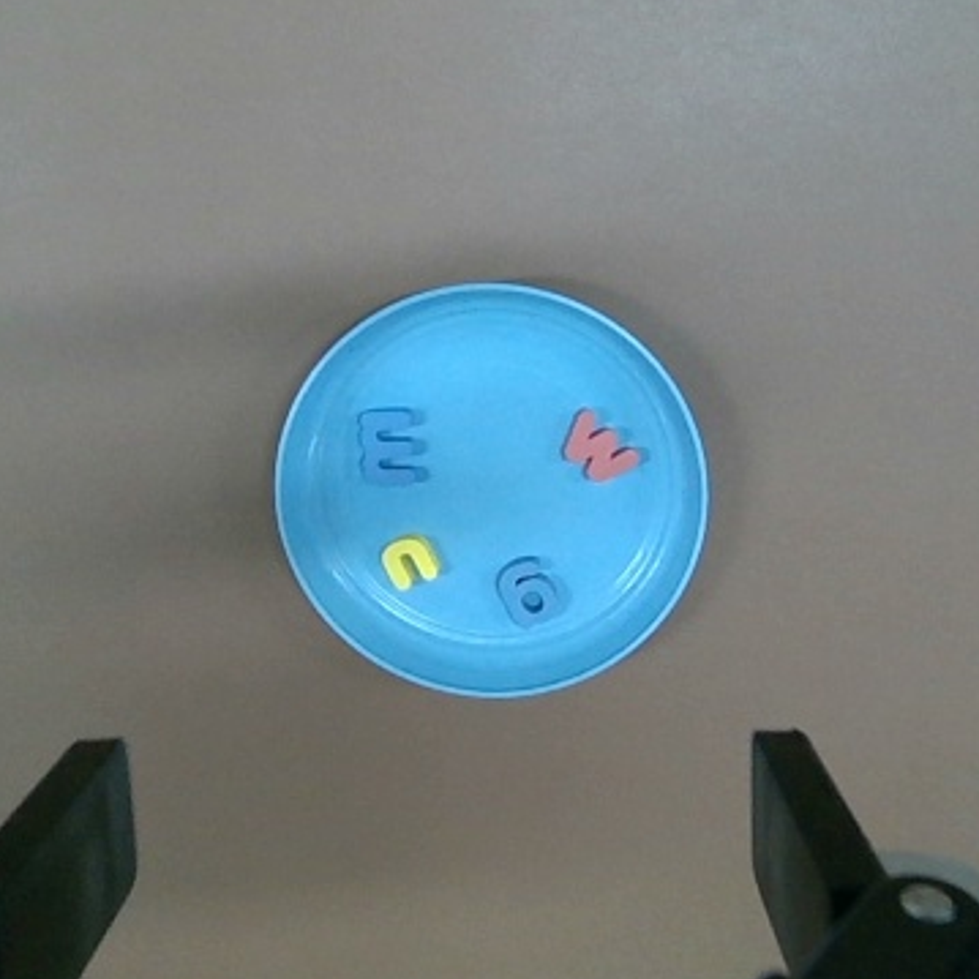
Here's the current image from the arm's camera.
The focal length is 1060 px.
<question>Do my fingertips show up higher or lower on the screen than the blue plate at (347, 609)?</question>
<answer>lower</answer>
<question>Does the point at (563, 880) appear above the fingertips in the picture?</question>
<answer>no</answer>
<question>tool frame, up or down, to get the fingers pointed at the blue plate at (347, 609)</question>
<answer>down</answer>
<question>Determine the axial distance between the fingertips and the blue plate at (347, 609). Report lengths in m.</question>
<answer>0.330m</answer>
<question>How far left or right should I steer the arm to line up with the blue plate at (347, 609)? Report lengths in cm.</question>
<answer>left 6.5cm</answer>
